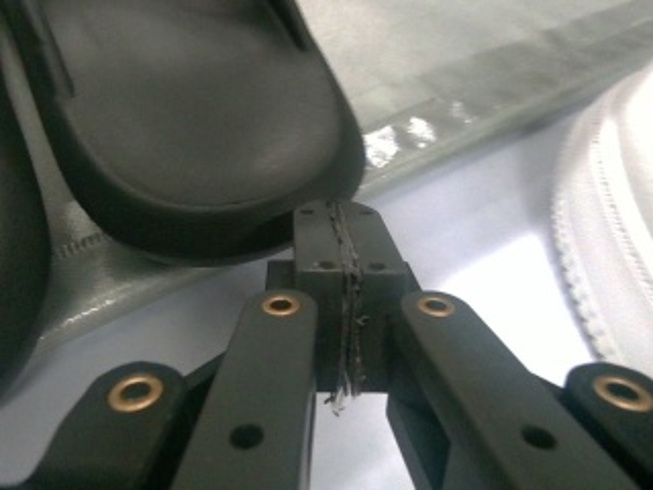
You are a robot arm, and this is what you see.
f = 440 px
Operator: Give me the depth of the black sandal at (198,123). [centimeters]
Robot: 12.2 cm from the camera.
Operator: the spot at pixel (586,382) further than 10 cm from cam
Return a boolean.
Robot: false
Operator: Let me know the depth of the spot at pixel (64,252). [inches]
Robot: Looks like 5.1 in.
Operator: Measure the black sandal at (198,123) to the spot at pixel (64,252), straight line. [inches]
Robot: My estimate is 2.3 in.
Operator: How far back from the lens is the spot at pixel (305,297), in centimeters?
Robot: About 7.8 cm.
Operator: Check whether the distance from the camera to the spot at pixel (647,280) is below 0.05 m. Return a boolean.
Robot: false
